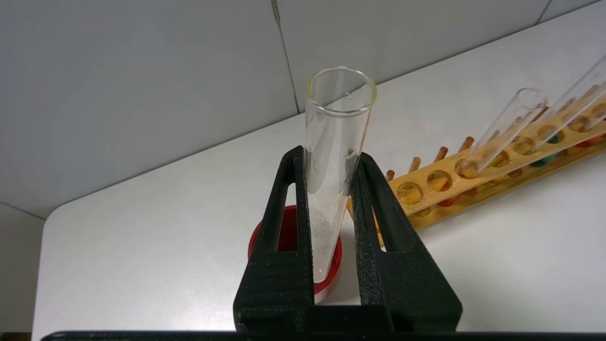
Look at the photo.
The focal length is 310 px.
### between the spot at 279,269 and the spot at 359,26 which is further from camera
spot at 359,26

### Can you tell how much farther the camera is from the spot at 103,110 than from the spot at 433,301 in millimetres? Digits only.
279

### need distance the spot at 103,110 to the spot at 279,269
[millimetres] Digits only.
358

### How much distance separates the camera from the spot at 399,54 in millimetres? Digits only.
433

### For this photo, is the spot at 602,192 or the spot at 550,307 closer to the camera?
spot at 550,307

### Can you estimate how far the spot at 602,192 is from the spot at 399,54 in millimetres? Digits only.
288

